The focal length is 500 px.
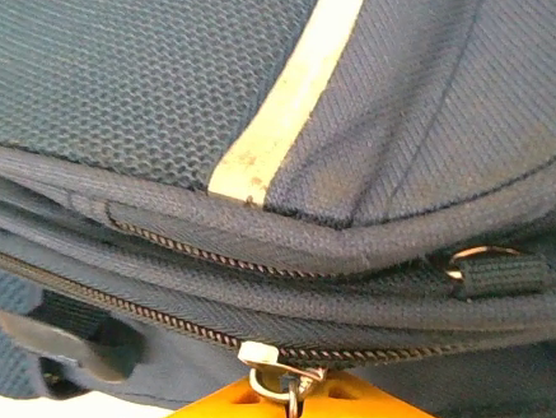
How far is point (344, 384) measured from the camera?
8.3cm

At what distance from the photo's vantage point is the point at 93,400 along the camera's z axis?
0.701 ft

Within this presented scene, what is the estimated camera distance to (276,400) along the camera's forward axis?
3.09 inches

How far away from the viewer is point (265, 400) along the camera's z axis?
0.080 meters

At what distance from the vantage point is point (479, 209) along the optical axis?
86mm

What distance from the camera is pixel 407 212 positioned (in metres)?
0.086
